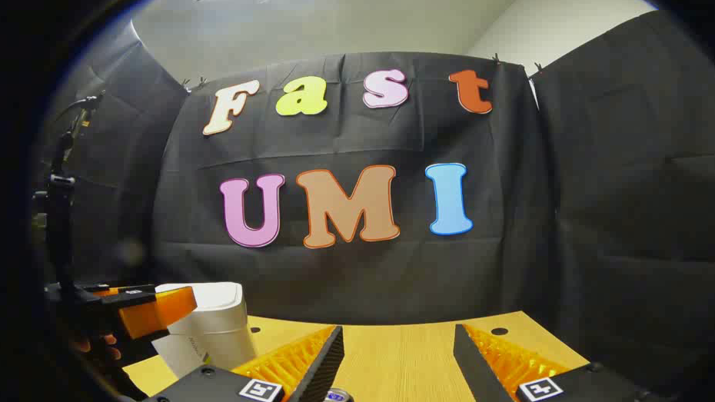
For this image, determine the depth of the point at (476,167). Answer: About 0.922 m from the camera.
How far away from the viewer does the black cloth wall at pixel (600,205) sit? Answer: Depth: 0.643 m.
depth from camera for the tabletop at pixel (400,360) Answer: 0.554 m from the camera.
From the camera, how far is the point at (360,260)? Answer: About 0.902 m.
